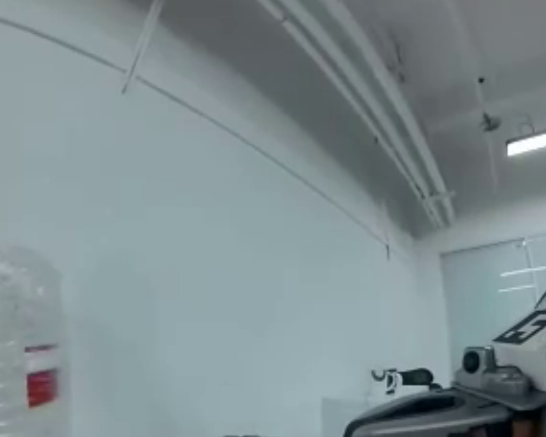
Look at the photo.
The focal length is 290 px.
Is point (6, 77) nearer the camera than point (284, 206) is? yes
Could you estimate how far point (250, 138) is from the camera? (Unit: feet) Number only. 4.9
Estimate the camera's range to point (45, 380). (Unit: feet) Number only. 1.1
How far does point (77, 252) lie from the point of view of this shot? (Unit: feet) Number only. 2.2
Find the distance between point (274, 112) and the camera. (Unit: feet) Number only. 5.9
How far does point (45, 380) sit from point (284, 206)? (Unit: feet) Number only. 4.3
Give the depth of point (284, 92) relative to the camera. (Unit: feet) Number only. 6.5
